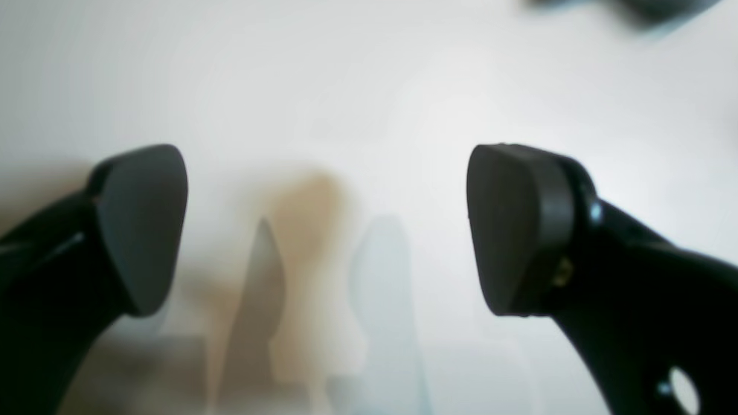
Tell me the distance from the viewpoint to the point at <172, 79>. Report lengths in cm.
16.1 cm

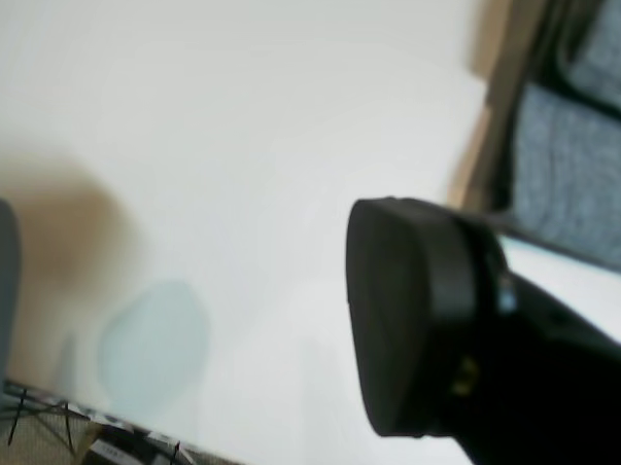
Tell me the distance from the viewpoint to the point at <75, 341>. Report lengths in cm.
16.4 cm

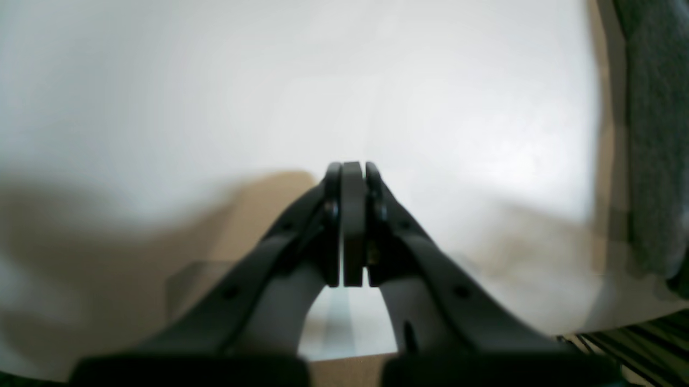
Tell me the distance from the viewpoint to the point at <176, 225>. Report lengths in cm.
13.3 cm

